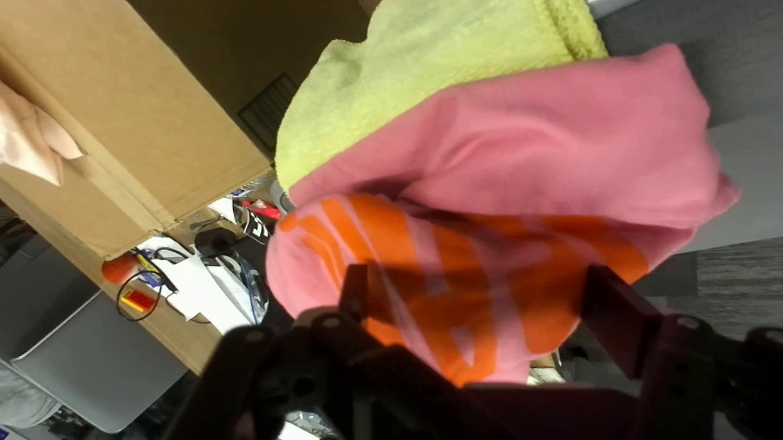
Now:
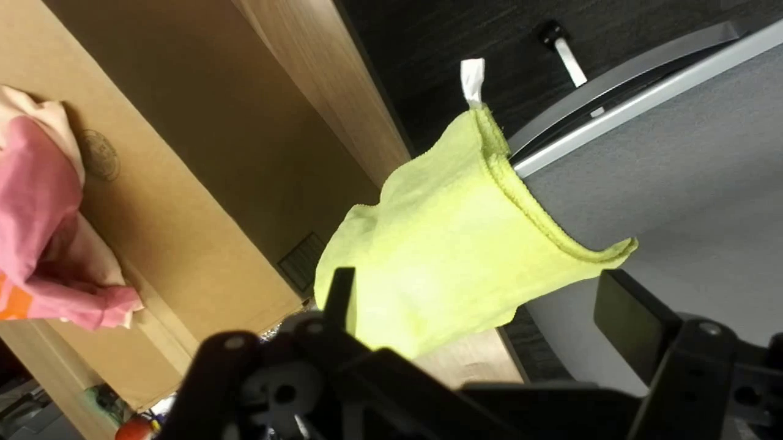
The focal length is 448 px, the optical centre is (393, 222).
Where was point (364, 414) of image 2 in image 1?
on the gripper
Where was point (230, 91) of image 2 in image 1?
out of view
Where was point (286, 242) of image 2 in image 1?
[249, 88]
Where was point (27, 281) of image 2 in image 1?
out of view
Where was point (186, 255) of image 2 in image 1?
[123, 96]
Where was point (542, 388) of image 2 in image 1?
on the gripper
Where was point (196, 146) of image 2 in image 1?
out of view
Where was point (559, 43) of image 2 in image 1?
out of view
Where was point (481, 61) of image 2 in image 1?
out of view
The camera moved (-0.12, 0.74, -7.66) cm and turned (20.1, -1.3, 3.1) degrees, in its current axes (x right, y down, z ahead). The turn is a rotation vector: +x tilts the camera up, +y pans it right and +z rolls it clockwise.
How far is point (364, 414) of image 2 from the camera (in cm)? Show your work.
In image 1: it moves with the camera, so can't triangulate
Depth ≈ 9.4 cm
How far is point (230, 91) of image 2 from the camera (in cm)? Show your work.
In image 1: out of view, so can't triangulate
Depth ≈ 49.8 cm
